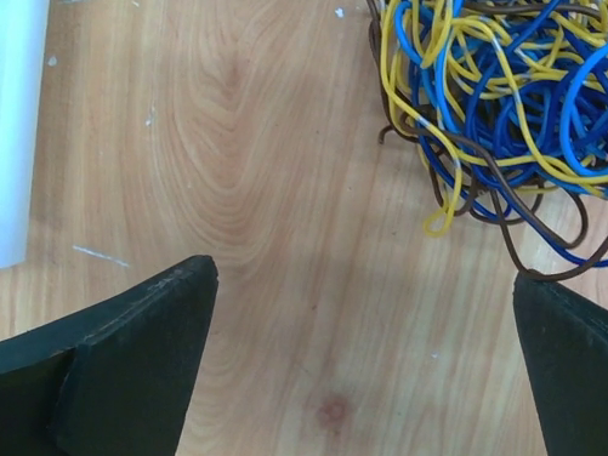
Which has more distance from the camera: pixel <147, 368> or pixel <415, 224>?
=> Pixel <415, 224>
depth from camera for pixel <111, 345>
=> Roughly 10 centimetres
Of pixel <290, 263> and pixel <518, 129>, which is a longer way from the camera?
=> Pixel <290, 263>
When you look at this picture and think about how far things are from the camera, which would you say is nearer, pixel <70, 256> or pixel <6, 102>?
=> Pixel <6, 102>
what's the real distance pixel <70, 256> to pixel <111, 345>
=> Roughly 12 centimetres
